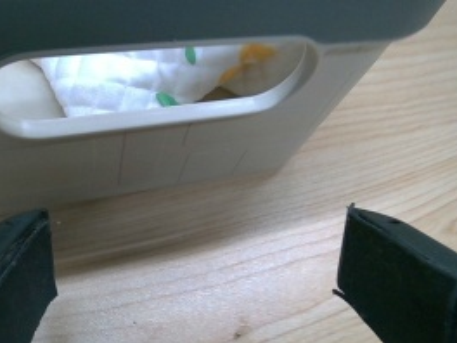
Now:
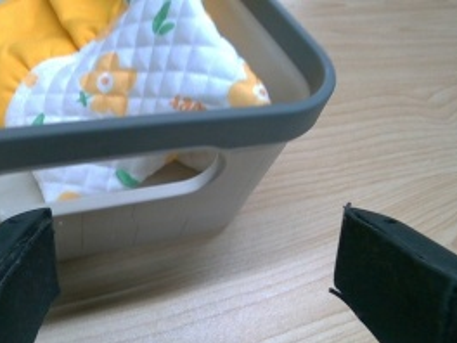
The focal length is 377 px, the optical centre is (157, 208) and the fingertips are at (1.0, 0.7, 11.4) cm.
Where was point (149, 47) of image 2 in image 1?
out of view
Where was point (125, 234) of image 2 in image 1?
[170, 167]
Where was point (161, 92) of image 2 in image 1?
out of view
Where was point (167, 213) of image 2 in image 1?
[225, 141]
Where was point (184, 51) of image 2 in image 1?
out of view
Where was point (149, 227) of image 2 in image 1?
[200, 160]
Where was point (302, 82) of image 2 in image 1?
out of view
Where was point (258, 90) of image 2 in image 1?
out of view
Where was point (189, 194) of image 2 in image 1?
[260, 113]
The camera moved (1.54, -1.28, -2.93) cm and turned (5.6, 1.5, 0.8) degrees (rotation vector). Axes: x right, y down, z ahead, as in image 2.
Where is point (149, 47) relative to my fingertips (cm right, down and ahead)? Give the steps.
Match in image 1: out of view, so can't triangulate
Estimated depth ≈ 17.0 cm
Right of the camera = (x - centre x) * depth / focal length = (149 - 157) * 17.0 / 377 = -0.4 cm
Down from the camera = (y - centre y) * depth / focal length = (47 - 208) * 17.0 / 377 = -7.3 cm
From the fingertips = (right, down, depth) - fingertips = (-0.4, -7.3, 17.0) - (1.0, 0.7, 11.4) = (-1.4, -8.0, 5.6) cm
Between the fingers? no
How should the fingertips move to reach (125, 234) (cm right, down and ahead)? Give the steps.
Match in image 1: (170, 167)
Lens distortion: small
Without the rotation = (170, 167) rotated by (-5.6, -1.5, -0.8) degrees = (160, 204)
Parallax in x = 160 - 125 = 35 px
Pixels from centre = 160 - 157 = 3 px
Depth = (focal length * move right - pixels from centre * move ahead) / parallax = (377 * 1.54 - 3 * (-2.93)) / 35 = (580.58 - (-8.79)) / 35 = 589.37 / 35 = 16.8 cm
Right of the camera = (x - centre x) * depth / focal length = (125 - 157) * 16.8 / 377 = -1.4 cm
Down from the camera = (y - centre y) * depth / focal length = (234 - 208) * 16.8 / 377 = 1.2 cm
From the fingertips = (right, down, depth) - fingertips = (-1.4, 1.2, 16.8) - (1.0, 0.7, 11.4) = (-2.4, 0.5, 5.4) cm
Between the fingers? no
